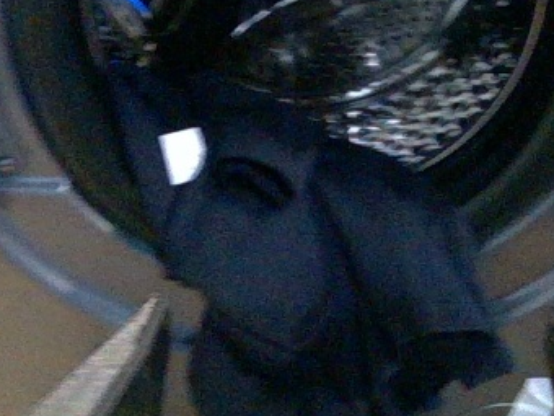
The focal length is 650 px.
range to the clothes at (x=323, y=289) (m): 0.465
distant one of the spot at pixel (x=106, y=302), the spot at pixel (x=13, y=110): spot at pixel (x=106, y=302)
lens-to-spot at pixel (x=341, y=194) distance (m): 0.491
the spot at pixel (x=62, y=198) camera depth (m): 0.463
